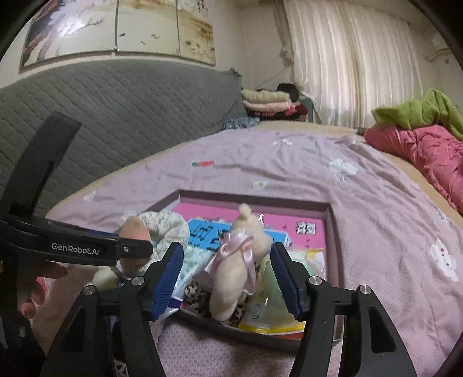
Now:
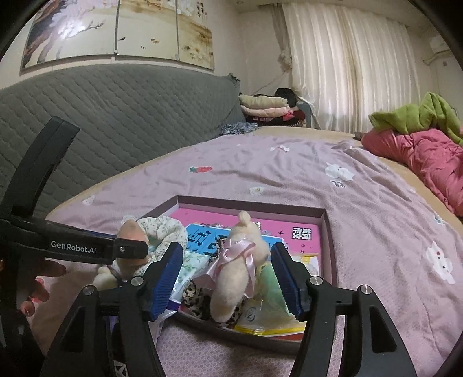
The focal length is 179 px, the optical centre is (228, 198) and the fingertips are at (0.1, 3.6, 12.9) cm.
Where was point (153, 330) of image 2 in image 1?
[153, 329]
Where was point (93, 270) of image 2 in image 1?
[95, 267]
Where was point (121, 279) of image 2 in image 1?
[123, 277]
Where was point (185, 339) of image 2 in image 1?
[187, 337]
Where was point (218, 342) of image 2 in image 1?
[221, 340]
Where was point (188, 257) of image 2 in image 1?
[190, 252]
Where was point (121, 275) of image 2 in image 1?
[123, 273]
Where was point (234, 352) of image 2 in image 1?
[238, 350]
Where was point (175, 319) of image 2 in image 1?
[177, 316]
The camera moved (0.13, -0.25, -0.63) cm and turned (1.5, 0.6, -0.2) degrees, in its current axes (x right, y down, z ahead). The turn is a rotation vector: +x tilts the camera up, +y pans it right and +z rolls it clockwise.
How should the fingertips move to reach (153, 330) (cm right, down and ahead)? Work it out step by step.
Match in image 1: (153, 329)
Lens distortion: too large to triangulate
Depth: about 12.0 cm
Right of the camera: about -6.9 cm
Down from the camera: about 12.0 cm
From the fingertips = (right, down, depth) - fingertips = (-6.9, 12.0, 12.0) - (0.1, 3.6, 12.9) = (-7.0, 8.4, -0.9) cm
Between the fingers? no
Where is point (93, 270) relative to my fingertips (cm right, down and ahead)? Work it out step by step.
Match in image 1: (95, 267)
Lens distortion: too large to triangulate
Depth: about 20.1 cm
Right of the camera: about -21.0 cm
Down from the camera: about 11.0 cm
From the fingertips = (right, down, depth) - fingertips = (-21.0, 11.0, 20.1) - (0.1, 3.6, 12.9) = (-21.1, 7.4, 7.2) cm
Between the fingers? no
